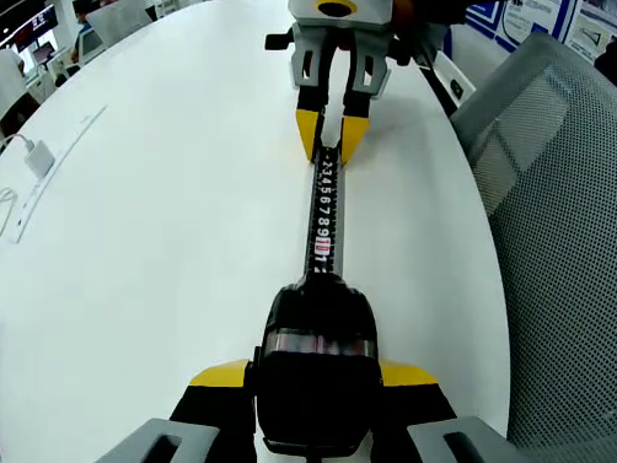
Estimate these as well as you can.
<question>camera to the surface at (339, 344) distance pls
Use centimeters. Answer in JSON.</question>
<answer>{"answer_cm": 8}</answer>
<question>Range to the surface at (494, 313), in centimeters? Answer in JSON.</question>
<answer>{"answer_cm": 16}</answer>
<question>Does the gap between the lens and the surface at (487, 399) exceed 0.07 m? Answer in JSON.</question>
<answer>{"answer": true}</answer>
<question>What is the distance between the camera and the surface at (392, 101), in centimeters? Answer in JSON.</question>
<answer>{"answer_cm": 31}</answer>
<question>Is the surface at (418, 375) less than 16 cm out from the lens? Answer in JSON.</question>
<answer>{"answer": true}</answer>
